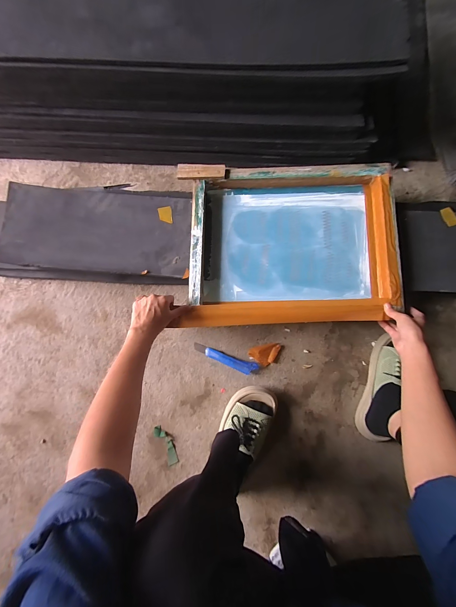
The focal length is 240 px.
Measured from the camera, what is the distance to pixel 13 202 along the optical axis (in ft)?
1.933

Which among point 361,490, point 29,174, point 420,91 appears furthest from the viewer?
point 29,174

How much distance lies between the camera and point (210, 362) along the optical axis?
1.969 ft

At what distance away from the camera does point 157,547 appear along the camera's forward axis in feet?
0.625

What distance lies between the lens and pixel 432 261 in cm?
54.8

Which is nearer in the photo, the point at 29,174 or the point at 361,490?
the point at 361,490

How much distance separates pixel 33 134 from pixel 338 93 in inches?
29.03

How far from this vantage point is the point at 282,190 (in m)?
0.592

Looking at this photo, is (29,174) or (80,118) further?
(29,174)

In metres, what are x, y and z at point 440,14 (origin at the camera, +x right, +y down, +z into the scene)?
(0.631, -0.858, 0.718)

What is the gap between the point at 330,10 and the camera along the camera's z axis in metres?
0.425

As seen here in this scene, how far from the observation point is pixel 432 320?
59.2 cm

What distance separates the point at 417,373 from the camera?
380mm

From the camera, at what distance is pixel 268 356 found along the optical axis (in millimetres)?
592

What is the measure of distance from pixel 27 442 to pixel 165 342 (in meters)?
0.408

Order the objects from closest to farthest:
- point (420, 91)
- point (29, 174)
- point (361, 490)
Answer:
point (361, 490), point (420, 91), point (29, 174)

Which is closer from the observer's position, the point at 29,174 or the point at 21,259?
the point at 21,259

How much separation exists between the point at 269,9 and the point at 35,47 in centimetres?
46.3

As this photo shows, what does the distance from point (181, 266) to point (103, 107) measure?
0.393 m

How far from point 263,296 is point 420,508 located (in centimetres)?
39.7

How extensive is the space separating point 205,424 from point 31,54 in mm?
862

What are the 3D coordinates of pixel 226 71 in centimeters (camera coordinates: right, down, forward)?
(-0.3, -45.7, 47.6)

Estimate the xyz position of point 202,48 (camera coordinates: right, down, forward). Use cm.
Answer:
(-5.0, -49.7, 47.0)
